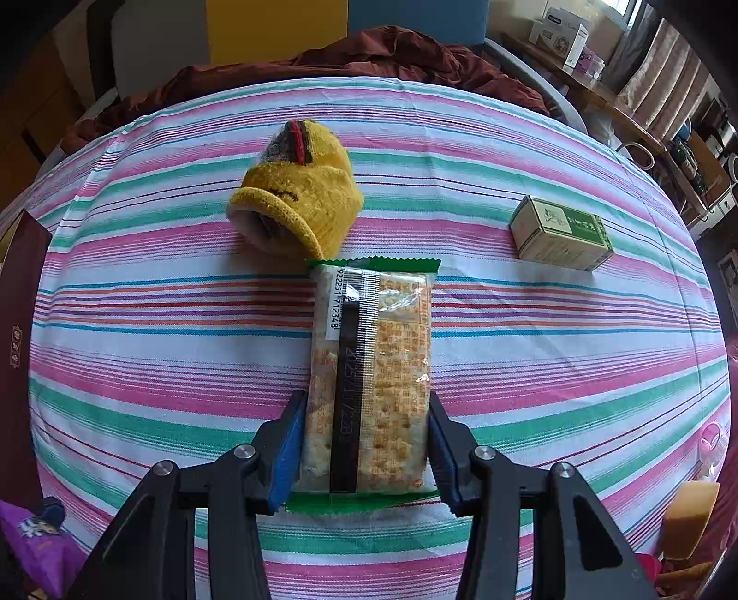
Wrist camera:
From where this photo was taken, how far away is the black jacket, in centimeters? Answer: not in view
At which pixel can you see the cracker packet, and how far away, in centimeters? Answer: (373,374), 10.5 centimetres
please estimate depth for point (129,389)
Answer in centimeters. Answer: approx. 11.0 centimetres
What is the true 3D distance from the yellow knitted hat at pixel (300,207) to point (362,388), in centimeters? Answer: approx. 7.9 centimetres
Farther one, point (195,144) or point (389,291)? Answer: point (195,144)
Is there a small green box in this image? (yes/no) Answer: yes
